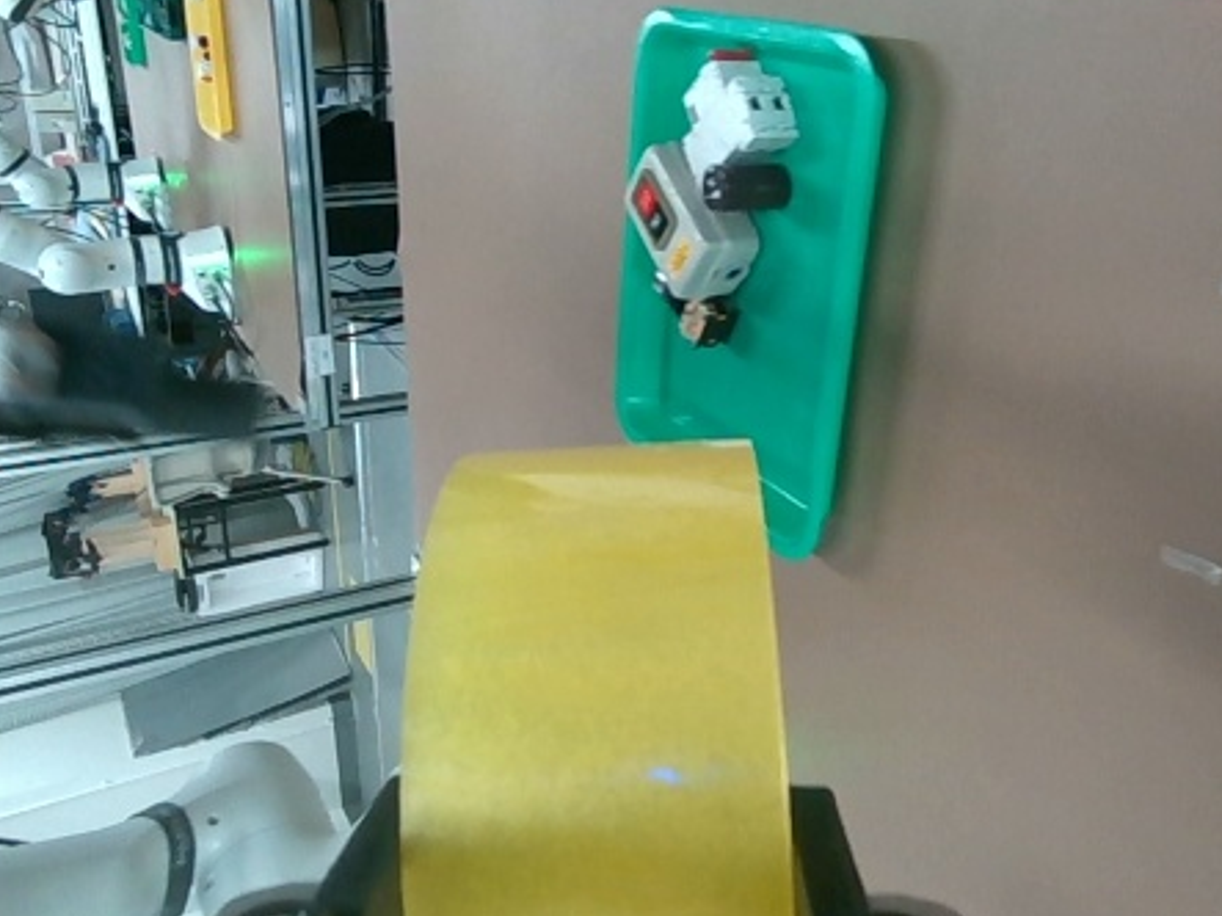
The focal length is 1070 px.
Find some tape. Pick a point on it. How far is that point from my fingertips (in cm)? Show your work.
Where the fingertips would meet: pixel (618, 840), depth ~ 16.4 cm
Tape: pixel (591, 776), depth ~ 14.3 cm
Ahead = object depth - fingertip depth = 14.3 - 16.4 = -2.1 cm
Right of the fingertips ~ -0.2 cm
Down from the fingertips ~ -1.6 cm
Straight-line distance = sqrt(ahead**2 + right**2 + down**2) = sqrt((-2.1)**2 + (-0.2)**2 + (-1.6)**2) = 2.6 cm
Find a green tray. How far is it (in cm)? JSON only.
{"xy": [770, 390], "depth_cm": 73.9}
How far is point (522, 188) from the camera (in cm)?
106.1
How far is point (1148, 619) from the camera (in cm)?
51.9
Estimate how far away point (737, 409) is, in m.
0.778
